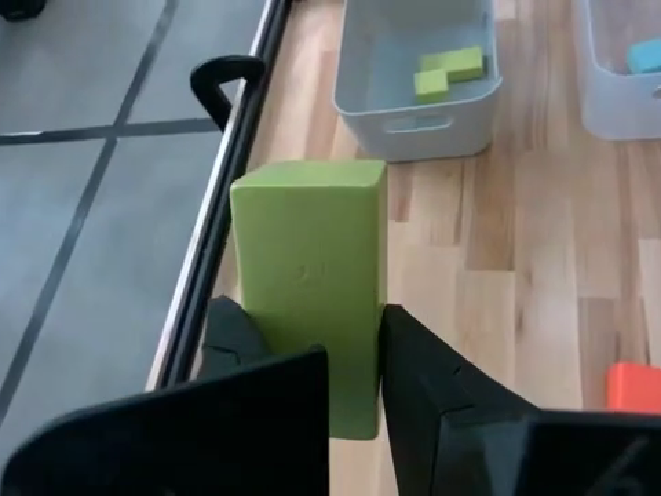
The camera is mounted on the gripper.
Locate a lime green block and estimate the distance from the camera (meters). Answer "none" if you can't see it. 307,276, 0.09 m
Can you see the black frame rail? Write 1 for yes and 0 for no. 1
Estimate the true distance between the point at 55,228 and the point at 26,343. Answer in a sentence. In the real scene, the point at 55,228 and the point at 26,343 are separated by 0.51 m, point to point.
Roughly how far is the point at 453,303 from the point at 592,88 in the actual scene? Answer in a sentence. The point at 592,88 lies at a distance from the point at 453,303 of about 0.20 m.
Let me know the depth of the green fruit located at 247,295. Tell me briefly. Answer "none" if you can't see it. none
